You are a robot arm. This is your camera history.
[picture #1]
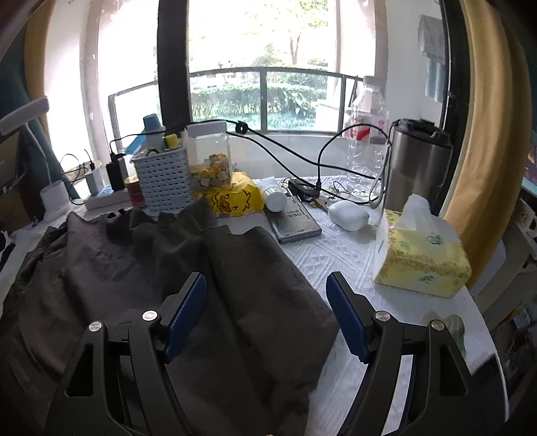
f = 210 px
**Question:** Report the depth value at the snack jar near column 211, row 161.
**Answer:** Approximately 0.304 meters.

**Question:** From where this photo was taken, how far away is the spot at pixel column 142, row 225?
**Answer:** Approximately 0.270 meters.

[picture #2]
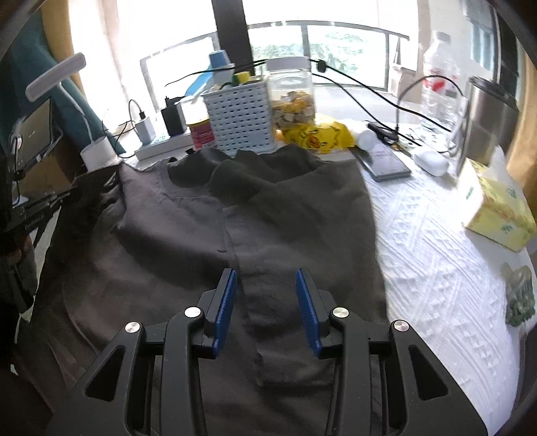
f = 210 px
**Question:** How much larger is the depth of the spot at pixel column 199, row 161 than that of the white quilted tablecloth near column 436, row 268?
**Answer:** Approximately 0.128 meters.

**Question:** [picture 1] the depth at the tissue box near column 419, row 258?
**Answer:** Approximately 0.153 meters.

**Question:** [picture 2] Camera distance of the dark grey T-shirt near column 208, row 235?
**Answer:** Approximately 0.212 meters.

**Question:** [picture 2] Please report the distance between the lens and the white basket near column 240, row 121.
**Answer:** Approximately 0.284 meters.

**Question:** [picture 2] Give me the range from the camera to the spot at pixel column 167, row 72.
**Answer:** Approximately 1.424 meters.

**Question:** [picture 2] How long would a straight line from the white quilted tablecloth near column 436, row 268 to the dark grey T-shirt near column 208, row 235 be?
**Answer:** Approximately 0.234 meters.

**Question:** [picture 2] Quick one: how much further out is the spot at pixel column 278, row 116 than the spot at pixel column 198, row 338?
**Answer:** Approximately 0.213 meters.

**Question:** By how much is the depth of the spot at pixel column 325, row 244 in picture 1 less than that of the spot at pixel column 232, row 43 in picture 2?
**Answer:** 0.040 meters.

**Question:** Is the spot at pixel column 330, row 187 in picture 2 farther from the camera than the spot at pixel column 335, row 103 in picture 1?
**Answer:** No.

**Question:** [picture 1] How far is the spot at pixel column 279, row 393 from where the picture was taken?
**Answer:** Approximately 0.111 meters.

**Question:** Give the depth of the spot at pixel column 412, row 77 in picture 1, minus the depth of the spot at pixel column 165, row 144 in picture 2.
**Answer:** 0.848 meters.

